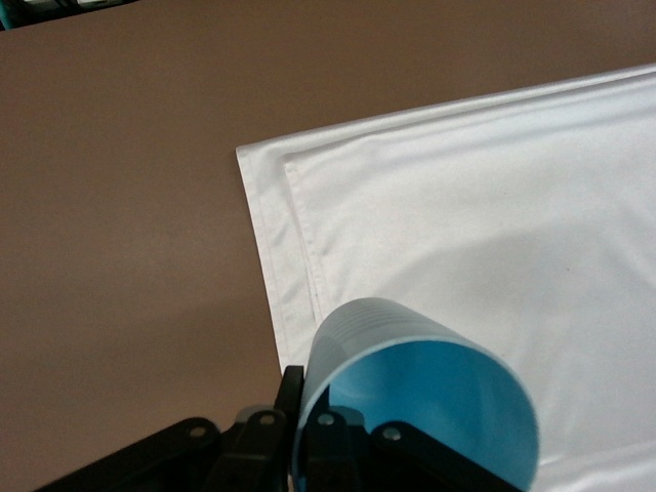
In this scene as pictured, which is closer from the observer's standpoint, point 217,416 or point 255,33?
point 255,33

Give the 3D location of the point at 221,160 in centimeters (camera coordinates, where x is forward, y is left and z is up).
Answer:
(37.6, 10.4, 8.5)

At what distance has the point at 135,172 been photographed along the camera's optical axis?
0.378 metres

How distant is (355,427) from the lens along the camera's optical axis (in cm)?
12.1

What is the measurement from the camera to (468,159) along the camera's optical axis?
370 millimetres

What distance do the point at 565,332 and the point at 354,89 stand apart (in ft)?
1.011

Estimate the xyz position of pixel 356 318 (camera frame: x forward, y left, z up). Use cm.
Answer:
(17.4, -1.1, -3.0)

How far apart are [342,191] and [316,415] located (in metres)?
0.274

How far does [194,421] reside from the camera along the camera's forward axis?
0.114 m

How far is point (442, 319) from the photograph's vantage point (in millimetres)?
382

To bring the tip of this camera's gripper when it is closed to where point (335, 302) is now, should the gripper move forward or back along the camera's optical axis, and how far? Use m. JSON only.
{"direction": "forward", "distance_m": 0.216}

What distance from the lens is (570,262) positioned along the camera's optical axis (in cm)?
37.7

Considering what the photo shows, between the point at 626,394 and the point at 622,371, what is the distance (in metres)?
0.023

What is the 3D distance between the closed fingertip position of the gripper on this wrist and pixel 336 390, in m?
0.041

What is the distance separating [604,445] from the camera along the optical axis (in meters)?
0.389

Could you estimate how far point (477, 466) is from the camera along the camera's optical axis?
0.317 feet

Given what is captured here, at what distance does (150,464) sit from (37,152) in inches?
15.66

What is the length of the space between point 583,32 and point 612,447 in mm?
399

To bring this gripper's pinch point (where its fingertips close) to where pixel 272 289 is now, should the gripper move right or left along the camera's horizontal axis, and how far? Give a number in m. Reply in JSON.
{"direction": "left", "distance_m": 0.046}

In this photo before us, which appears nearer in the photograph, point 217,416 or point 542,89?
point 542,89

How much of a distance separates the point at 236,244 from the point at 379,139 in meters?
0.167

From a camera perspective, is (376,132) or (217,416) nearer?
(376,132)

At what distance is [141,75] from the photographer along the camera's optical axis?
372mm

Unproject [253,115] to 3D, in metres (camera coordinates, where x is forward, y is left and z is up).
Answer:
(0.373, 0.073, 0.127)

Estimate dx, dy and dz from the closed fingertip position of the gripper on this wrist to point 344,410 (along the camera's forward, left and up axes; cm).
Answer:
(-2.9, -1.5, 0.7)
